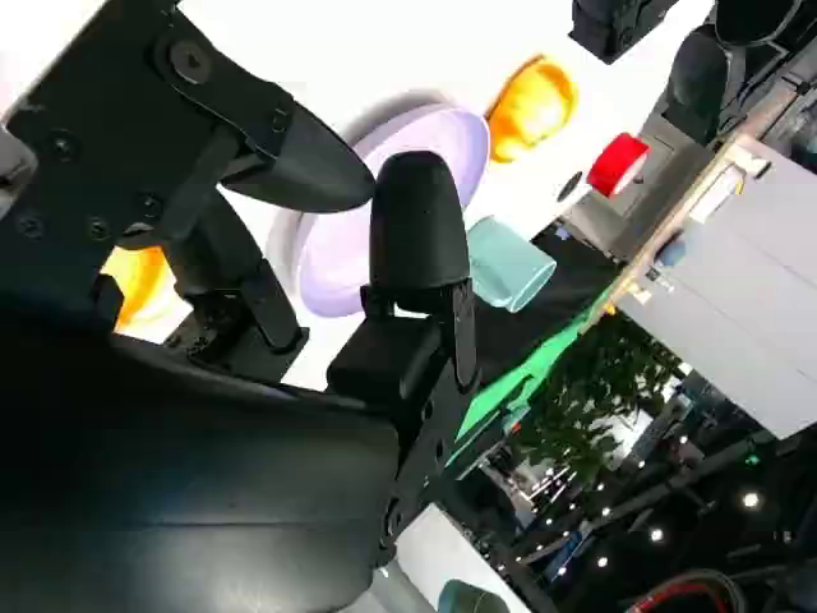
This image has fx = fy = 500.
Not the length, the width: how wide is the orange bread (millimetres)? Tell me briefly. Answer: About 82mm.
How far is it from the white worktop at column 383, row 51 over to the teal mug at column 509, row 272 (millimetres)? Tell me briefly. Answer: Approximately 328mm.
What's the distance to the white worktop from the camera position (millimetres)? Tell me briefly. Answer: 278mm.
